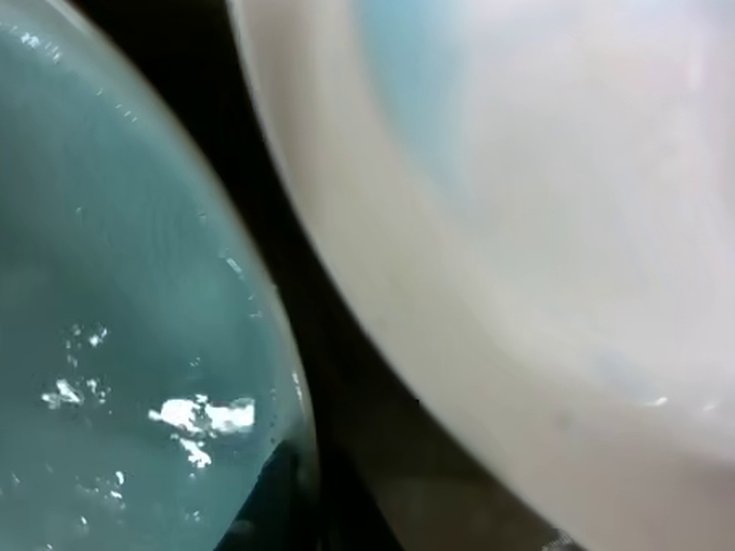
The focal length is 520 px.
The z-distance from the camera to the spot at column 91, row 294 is 9.8 cm.
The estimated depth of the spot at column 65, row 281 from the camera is 9.8 cm.
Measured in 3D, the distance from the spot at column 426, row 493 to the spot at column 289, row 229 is 5.7 cm.
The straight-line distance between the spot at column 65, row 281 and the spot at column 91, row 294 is 0.6 cm.
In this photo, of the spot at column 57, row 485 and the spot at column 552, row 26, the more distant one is the spot at column 57, row 485.
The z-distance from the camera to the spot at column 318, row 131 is 8.4 cm.
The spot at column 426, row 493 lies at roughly 10.3 cm from the camera.
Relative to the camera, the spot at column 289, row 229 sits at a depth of 9.2 cm.
